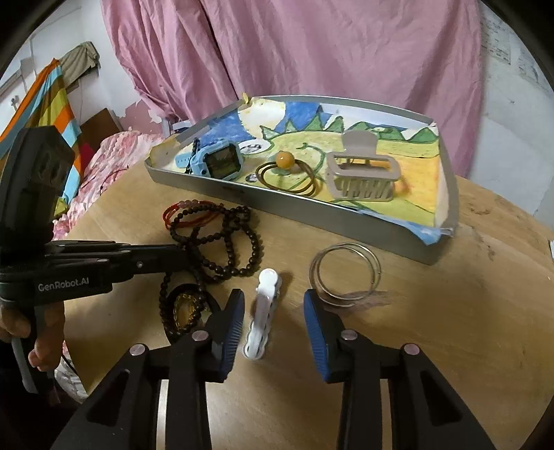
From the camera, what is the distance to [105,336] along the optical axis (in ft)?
0.437

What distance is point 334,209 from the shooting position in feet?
0.423

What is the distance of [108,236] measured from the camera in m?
0.219

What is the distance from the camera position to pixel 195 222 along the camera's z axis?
19.3 cm

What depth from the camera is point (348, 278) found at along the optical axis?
13.4cm

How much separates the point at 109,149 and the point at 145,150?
26.93 inches

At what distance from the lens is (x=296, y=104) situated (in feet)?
1.027

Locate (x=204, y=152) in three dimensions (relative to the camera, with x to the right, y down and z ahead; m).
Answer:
(-0.067, -0.086, 0.184)

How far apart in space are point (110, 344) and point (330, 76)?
0.870 meters

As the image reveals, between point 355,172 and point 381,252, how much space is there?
2.43 inches

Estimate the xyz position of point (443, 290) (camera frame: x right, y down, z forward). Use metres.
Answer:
(0.118, 0.034, 0.111)

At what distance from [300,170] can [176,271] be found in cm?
15.2

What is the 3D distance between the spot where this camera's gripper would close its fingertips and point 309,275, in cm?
2.9

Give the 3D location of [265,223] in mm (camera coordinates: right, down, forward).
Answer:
(-7, -15, 176)

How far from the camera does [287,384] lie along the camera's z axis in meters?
0.101

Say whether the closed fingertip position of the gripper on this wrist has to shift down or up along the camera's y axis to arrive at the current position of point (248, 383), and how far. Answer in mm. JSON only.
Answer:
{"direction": "down", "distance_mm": 46}

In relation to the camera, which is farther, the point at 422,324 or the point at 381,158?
the point at 381,158

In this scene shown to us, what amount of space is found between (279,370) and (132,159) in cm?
164.4

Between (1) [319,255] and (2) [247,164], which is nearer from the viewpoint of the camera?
(1) [319,255]

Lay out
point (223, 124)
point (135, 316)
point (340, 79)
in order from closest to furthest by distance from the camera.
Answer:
point (135, 316)
point (223, 124)
point (340, 79)

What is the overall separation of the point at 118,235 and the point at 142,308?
0.416 ft

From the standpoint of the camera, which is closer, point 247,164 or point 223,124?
point 247,164

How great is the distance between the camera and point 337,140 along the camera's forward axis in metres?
0.243

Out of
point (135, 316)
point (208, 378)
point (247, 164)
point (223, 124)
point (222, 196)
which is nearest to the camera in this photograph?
point (208, 378)

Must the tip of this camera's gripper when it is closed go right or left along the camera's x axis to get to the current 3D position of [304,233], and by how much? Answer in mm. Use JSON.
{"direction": "right", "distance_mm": 22}

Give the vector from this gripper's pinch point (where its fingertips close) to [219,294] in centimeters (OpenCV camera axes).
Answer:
(-3.9, 0.1, 1.5)

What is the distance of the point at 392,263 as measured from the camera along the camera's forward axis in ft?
0.437
